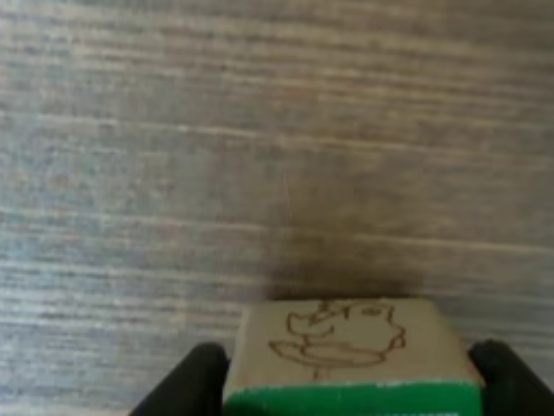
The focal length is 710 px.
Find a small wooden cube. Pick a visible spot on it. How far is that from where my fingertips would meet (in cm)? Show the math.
Where the fingertips would meet: pixel (348, 380), depth ~ 9.5 cm
Small wooden cube: pixel (350, 393), depth ~ 7.9 cm
Ahead = object depth - fingertip depth = 7.9 - 9.5 = -1.6 cm
Right of the fingertips ~ 0.0 cm
Down from the fingertips ~ -0.4 cm
Distance = sqrt(ahead**2 + right**2 + down**2) = sqrt((-1.6)**2 + 0.0**2 + (-0.4)**2) = 1.6 cm
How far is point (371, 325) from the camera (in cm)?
9.8
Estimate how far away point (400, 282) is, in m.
0.112
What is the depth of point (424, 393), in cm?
7.9
